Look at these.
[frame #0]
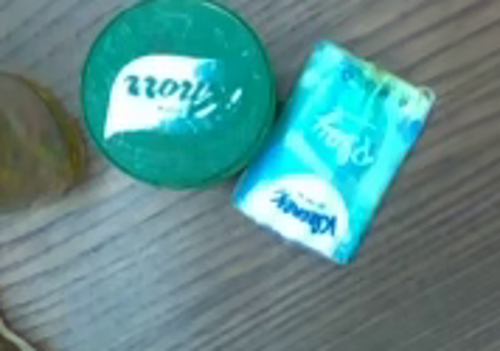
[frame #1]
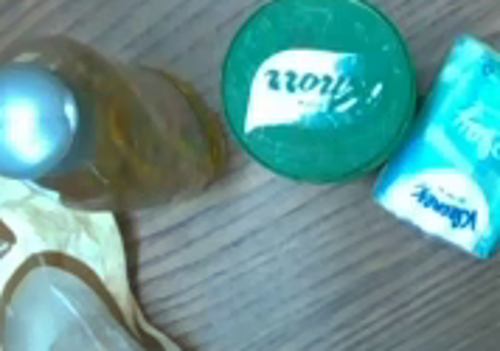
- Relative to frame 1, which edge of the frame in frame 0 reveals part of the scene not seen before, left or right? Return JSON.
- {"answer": "right"}
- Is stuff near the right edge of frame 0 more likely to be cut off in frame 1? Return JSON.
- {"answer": "yes"}
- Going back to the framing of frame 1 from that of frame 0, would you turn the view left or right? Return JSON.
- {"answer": "left"}
